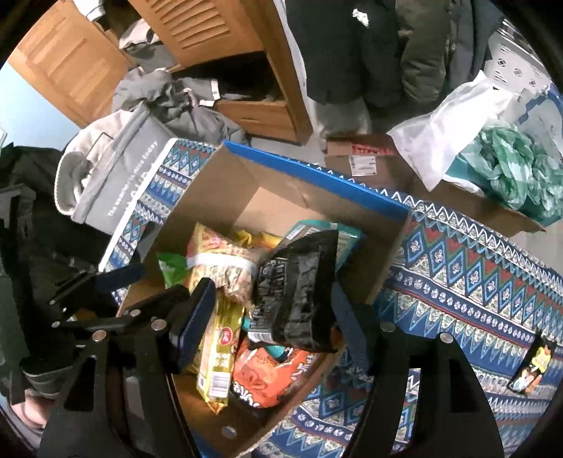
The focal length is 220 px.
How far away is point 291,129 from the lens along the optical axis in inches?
27.94

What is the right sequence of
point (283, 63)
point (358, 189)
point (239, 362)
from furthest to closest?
1. point (283, 63)
2. point (239, 362)
3. point (358, 189)

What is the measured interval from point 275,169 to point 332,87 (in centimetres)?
27.1

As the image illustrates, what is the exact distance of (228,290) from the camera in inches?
7.17

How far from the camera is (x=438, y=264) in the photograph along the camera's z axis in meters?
0.199

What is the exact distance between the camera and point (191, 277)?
0.592ft

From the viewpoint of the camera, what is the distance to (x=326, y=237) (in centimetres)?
19.6

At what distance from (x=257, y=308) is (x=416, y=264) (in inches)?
7.18

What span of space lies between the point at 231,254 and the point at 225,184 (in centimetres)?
13.1

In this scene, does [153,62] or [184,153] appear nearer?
[184,153]

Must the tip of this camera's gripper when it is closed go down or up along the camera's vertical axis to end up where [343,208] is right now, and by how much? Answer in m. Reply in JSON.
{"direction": "up", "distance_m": 0.056}

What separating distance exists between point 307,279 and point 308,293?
1.4 cm

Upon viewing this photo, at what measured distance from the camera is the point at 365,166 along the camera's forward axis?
1.763ft

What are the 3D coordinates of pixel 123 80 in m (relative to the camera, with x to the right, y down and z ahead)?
(-0.570, -0.564, 0.537)

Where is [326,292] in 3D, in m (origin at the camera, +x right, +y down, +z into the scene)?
(0.041, 0.050, 0.159)

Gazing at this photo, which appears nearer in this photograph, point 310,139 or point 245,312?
point 245,312

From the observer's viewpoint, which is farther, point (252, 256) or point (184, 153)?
point (184, 153)

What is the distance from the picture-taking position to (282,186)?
0.270 metres

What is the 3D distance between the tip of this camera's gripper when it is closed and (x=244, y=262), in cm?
6.3

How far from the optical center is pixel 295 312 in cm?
15.3

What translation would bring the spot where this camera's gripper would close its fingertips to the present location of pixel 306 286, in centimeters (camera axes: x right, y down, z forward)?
(2.6, 0.9, 3.6)

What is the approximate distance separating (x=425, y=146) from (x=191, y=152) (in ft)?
1.501

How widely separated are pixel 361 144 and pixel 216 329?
0.635 meters

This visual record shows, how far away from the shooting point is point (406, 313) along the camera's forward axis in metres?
0.193

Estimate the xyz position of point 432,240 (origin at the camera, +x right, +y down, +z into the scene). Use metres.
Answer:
(0.190, 0.015, 0.207)

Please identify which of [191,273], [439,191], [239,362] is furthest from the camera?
[439,191]

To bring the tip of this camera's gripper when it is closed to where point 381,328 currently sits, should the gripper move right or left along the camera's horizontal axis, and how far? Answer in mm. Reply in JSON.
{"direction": "right", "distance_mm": 42}
